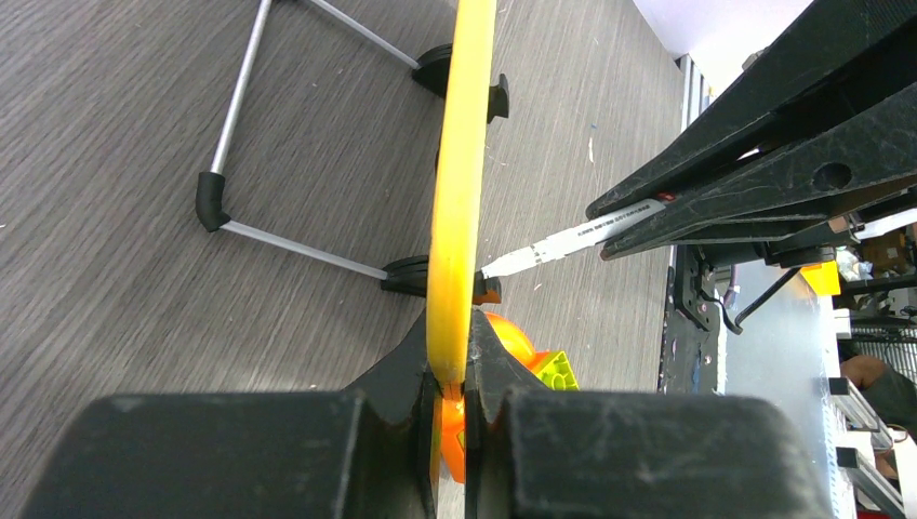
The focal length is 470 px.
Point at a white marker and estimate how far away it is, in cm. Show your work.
Pixel: (590, 233)
Endpoints: (482, 274), (664, 205)
Apparent span = sqrt((664 - 482)**2 + (274 - 205)**2) = 195 px
Actual span ~ 7.5 cm
Depth = focal length * actual span / apparent span = 470 * 7.5 / 195 = 18.1 cm
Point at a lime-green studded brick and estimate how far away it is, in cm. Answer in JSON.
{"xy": [552, 370], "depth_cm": 29.6}
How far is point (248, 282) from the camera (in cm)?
21.6
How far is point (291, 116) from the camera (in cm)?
24.8
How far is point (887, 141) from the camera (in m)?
0.12
